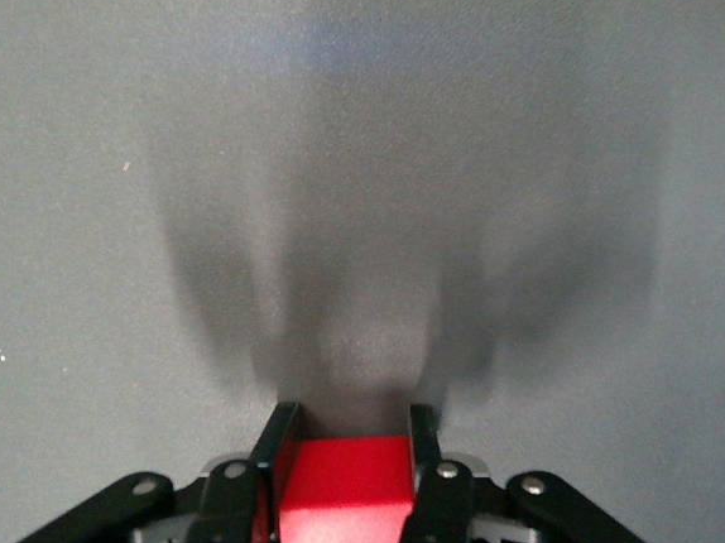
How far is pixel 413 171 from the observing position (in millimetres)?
130

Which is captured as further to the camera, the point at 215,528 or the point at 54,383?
the point at 54,383

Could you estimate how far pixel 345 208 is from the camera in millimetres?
133

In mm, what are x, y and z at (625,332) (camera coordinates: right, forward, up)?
(77, 140, -18)

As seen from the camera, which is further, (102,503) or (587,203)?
(587,203)

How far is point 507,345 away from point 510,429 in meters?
0.028

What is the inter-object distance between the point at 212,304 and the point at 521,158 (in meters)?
0.094

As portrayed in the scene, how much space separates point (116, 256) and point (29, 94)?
0.046 metres

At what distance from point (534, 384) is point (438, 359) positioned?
3.0 cm

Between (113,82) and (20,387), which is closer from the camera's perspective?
(113,82)

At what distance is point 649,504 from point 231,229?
15.7 centimetres

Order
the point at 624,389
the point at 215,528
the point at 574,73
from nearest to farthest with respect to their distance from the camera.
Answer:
the point at 215,528 → the point at 574,73 → the point at 624,389

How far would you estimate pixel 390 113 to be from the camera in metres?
0.126

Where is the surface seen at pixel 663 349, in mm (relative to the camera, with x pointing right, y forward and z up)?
(89, 141, -23)

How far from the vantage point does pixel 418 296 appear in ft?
0.455

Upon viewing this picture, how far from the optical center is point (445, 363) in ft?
0.472

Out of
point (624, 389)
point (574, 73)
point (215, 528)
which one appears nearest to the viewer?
point (215, 528)

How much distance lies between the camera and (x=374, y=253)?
0.445 ft

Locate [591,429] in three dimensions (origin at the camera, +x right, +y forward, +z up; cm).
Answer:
(7.1, 14.9, -4.9)

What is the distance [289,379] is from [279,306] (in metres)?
0.023

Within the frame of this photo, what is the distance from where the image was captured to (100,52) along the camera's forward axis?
12.3 cm

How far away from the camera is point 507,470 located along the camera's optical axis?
0.153 meters

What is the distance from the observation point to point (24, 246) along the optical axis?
0.137 m
